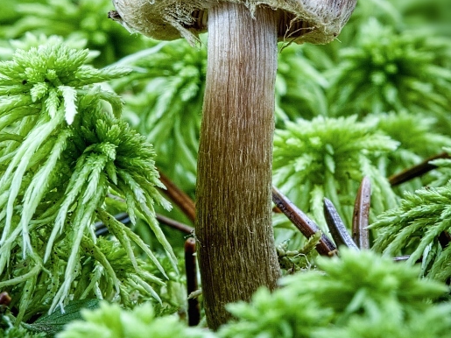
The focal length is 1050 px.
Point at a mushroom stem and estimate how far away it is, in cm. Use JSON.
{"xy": [237, 158], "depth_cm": 12.4}
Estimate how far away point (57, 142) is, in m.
0.123
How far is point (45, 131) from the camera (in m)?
0.123
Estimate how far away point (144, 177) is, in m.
0.124
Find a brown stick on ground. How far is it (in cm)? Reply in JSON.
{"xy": [192, 282], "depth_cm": 13.3}
